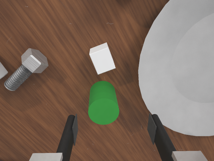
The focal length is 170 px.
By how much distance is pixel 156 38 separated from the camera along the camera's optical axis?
0.618 feet

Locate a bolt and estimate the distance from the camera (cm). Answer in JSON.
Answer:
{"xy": [30, 65], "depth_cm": 18.5}

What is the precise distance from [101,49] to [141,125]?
0.142 meters

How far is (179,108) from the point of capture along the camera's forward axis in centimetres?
23.7

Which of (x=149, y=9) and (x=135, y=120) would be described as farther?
(x=135, y=120)

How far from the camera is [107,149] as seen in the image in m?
0.275

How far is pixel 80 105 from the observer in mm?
238

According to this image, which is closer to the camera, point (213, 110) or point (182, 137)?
point (213, 110)

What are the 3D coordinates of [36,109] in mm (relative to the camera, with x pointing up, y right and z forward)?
(-41, -100, 237)

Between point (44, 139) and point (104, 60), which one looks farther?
point (44, 139)

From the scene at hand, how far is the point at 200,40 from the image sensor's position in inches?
8.07

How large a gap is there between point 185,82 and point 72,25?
16.4 centimetres

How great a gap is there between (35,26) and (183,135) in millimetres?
268

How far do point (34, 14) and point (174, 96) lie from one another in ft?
0.673

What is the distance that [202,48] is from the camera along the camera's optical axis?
0.687 feet

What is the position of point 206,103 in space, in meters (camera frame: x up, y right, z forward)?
(-0.034, 0.145, 0.243)

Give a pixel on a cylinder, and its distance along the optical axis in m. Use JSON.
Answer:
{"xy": [103, 103], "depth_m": 0.183}

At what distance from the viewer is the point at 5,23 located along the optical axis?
0.189 metres

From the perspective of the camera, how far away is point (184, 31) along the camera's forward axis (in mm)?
198

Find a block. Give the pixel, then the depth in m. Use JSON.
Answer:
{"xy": [102, 58], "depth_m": 0.183}
